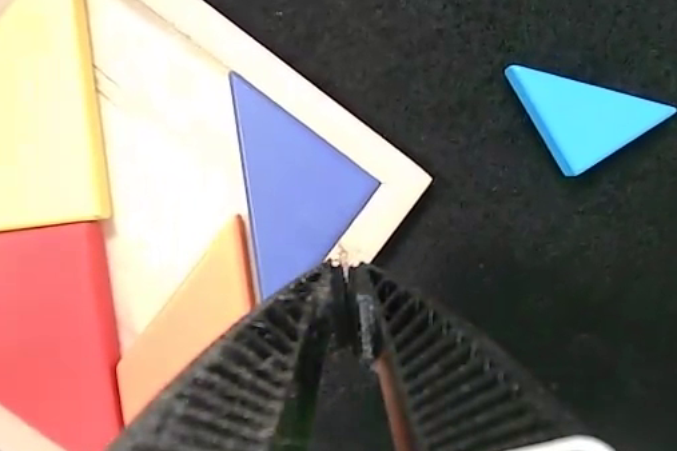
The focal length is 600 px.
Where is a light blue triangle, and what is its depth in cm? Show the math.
Position in the image: (589, 118)
Edges: (568, 175), (592, 85)
Size in pixels = √((592 − 568)² + (175 − 85)²) = 93 px
Physical size ≈ 2.5 cm
Depth = focal length × physical size ÷ size in pixels = 600 × 2.5 ÷ 93 = 16.1 cm
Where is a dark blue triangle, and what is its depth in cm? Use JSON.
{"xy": [295, 182], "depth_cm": 15.4}
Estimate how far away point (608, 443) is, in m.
0.17
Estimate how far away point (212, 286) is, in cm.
15.0
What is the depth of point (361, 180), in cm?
15.5
